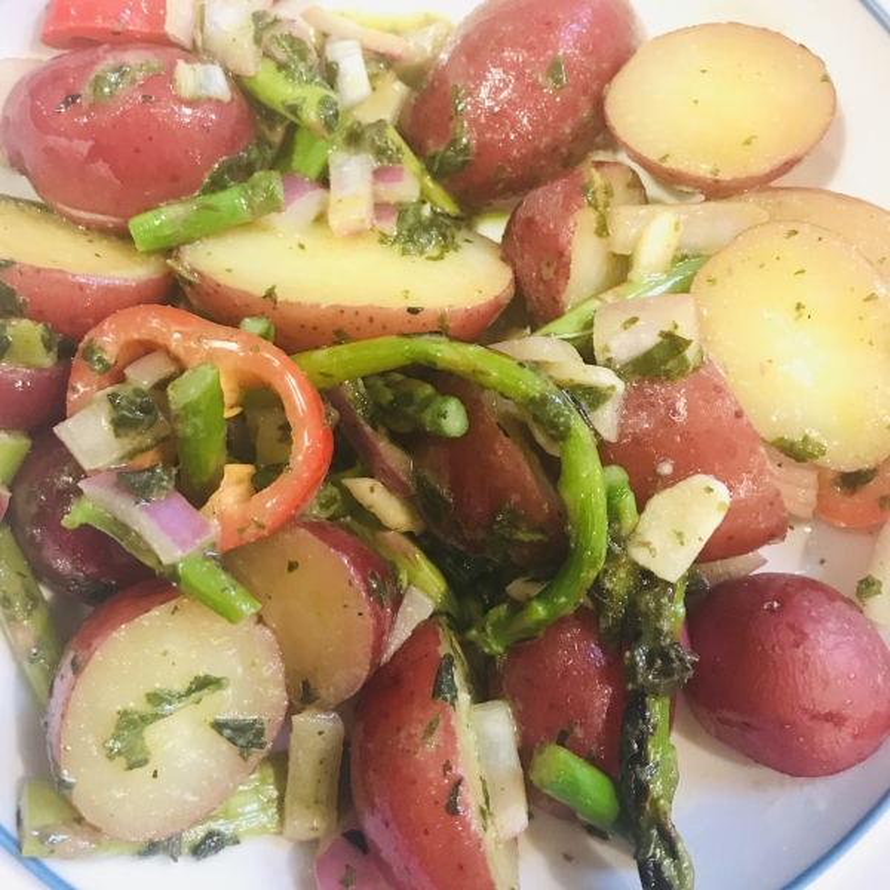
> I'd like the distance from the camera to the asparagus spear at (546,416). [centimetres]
21.4 centimetres
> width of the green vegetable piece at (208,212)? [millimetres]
7 millimetres
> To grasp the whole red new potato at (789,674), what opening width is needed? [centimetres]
3.2 centimetres
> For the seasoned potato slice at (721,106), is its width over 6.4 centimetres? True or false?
false
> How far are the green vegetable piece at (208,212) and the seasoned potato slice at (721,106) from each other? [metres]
0.097 metres
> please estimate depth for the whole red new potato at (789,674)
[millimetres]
219 millimetres
